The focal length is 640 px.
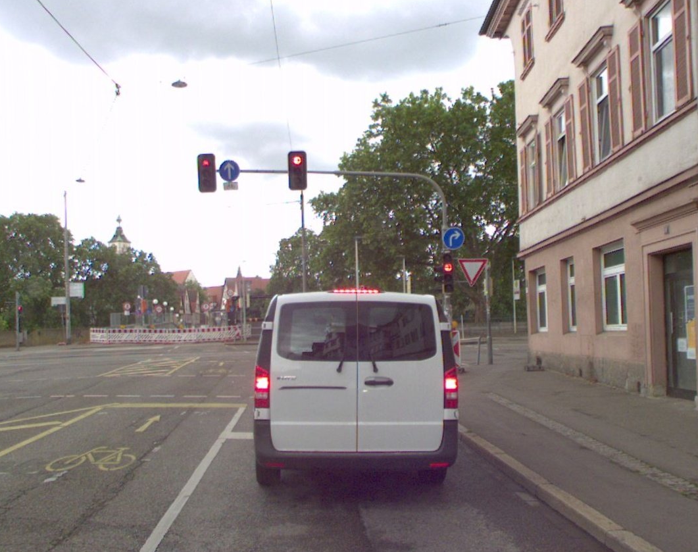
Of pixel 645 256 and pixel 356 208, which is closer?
pixel 645 256

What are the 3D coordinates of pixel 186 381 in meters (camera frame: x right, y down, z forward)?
(-4.15, 2.66, 15.78)

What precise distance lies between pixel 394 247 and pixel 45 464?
35843 millimetres

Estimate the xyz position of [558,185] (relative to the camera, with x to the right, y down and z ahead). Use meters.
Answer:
(5.21, -2.18, 16.72)

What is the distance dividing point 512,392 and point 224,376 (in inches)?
314

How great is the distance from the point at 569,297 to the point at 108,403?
37.2 feet

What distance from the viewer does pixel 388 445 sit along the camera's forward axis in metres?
5.51

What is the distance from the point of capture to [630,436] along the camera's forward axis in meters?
8.25

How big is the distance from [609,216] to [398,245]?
29.3 m

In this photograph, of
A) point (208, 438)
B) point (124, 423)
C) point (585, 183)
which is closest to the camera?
point (208, 438)

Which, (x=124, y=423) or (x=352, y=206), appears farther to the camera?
(x=352, y=206)

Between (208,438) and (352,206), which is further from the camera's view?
(352,206)

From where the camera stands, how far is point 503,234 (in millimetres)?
47391

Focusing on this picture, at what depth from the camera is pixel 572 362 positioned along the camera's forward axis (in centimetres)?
1559

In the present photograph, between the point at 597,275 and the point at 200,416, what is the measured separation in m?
9.14

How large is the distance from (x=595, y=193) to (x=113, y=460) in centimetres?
1133

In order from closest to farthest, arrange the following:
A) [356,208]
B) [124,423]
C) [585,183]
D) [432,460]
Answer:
[432,460] < [124,423] < [585,183] < [356,208]

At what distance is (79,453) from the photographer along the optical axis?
7.47 metres

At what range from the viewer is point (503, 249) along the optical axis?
5034cm

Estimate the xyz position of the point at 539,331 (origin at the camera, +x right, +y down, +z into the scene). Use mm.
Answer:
(5570, 1665, 19181)

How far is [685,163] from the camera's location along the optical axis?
10.5 m

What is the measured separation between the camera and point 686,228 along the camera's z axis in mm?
10453

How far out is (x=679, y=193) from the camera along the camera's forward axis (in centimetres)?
1065
